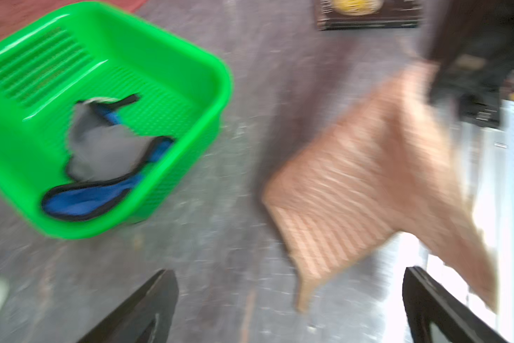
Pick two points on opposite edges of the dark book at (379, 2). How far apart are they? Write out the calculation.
Physical span ≈ 22.2 cm
Edges: (314, 4), (418, 1)
Span in pixels = √((418 − 314)² + (4 − 1)²) = 104 px
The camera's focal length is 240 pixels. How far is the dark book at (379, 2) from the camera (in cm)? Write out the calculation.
Distance = focal length × physical span ÷ span in pixels = 240 × 22.2 ÷ 104 = 51.2 cm
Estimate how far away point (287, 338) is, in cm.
26.0
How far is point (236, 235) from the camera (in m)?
0.313
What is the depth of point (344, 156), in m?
0.194
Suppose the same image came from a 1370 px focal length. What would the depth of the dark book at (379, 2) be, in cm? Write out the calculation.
Distance = focal length × physical span ÷ span in pixels = 1370 × 22.2 ÷ 104 = 292.4 cm
